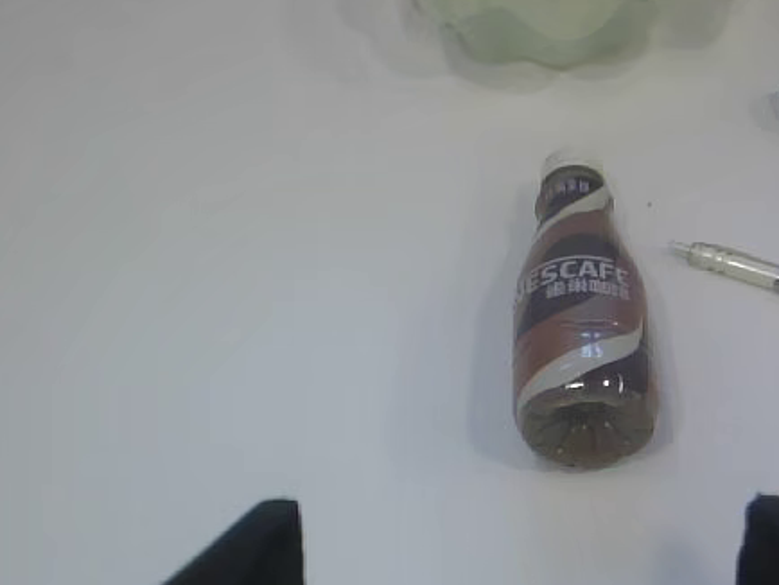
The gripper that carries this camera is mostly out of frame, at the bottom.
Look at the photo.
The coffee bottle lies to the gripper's right.
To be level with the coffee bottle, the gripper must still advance 0.20 m.
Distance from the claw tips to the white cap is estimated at 0.34 m.
